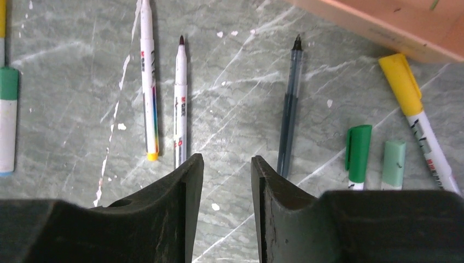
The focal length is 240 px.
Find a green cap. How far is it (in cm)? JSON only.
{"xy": [358, 136], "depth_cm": 16.1}
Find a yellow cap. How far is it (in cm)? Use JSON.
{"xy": [393, 63], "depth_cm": 14.3}
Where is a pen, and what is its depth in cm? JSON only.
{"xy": [289, 115], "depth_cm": 17.0}
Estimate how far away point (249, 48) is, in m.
0.171
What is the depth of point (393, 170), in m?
0.160
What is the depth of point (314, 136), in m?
0.177
